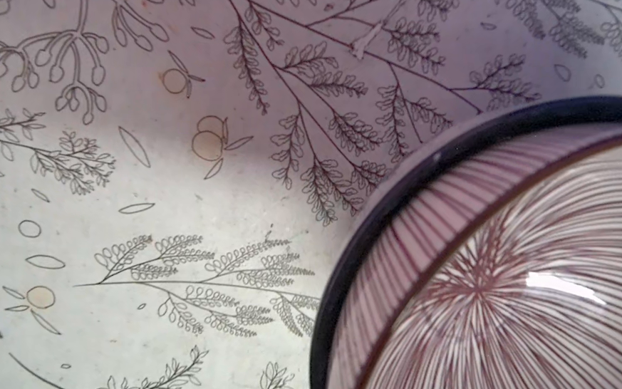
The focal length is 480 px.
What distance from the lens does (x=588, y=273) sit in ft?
0.44

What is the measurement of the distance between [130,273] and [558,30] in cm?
15.5

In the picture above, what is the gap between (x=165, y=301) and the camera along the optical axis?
168mm

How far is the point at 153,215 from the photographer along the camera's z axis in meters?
0.16

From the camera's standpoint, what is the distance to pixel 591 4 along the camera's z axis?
0.14 metres

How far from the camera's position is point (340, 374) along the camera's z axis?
3.54 inches

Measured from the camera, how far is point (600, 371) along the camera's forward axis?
5.44 inches

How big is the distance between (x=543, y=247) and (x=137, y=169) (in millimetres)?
122

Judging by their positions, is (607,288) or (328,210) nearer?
(607,288)

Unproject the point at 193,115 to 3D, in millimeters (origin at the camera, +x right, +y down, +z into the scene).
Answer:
(-35, -23, 146)

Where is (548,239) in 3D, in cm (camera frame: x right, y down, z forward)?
(6.5, 1.1, 12.9)

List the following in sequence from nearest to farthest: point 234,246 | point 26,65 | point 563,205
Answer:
point 563,205 < point 26,65 < point 234,246

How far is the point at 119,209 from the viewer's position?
15.6cm

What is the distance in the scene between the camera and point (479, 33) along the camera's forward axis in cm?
14.1

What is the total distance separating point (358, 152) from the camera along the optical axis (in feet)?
0.50

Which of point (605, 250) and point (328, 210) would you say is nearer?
point (605, 250)

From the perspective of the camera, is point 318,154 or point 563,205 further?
point 318,154

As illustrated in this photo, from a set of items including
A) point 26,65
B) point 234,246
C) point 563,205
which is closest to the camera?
point 563,205

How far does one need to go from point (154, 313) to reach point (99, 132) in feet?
0.20

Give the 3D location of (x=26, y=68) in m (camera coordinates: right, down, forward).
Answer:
(-0.081, -0.034, 0.139)

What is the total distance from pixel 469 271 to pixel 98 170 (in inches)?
4.52

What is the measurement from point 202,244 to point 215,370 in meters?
0.05
